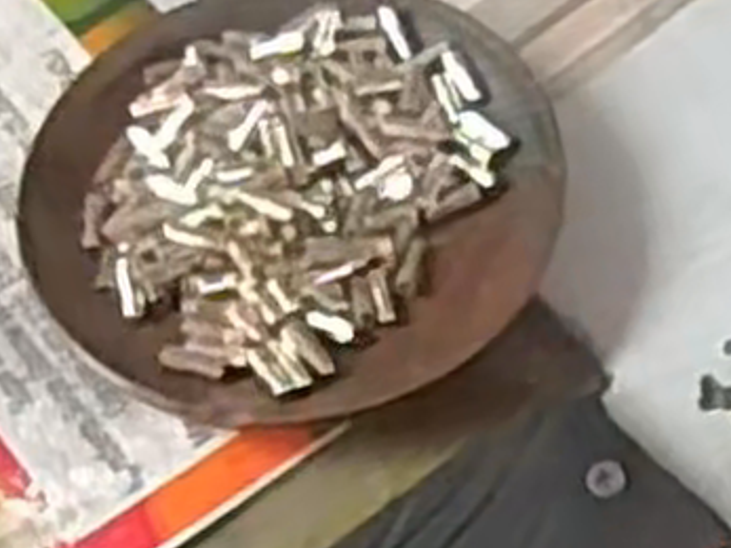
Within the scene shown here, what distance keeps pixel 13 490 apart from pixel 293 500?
0.189ft

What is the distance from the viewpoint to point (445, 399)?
352 mm

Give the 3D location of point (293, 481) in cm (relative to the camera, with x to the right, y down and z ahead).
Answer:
(-1.5, 4.3, 34.4)

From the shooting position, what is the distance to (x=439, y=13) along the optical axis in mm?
392

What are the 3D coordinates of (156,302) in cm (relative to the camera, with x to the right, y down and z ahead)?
(-4.4, 0.6, 35.7)

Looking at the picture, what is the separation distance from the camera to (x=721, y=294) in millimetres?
368

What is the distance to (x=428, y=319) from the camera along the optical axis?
353 mm

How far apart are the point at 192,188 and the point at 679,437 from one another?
0.385 feet

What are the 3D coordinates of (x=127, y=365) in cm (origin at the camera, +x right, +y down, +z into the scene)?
(-4.9, 1.9, 34.6)

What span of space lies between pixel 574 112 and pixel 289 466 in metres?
0.113

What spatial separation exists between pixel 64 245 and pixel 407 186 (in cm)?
7.5

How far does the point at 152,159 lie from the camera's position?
37.4cm

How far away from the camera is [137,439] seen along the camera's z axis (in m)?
0.351

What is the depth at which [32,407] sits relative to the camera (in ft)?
1.171

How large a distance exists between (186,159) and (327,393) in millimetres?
66

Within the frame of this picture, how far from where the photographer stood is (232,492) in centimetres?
34.2

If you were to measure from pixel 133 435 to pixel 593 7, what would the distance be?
157mm

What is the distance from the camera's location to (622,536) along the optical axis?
1.057ft
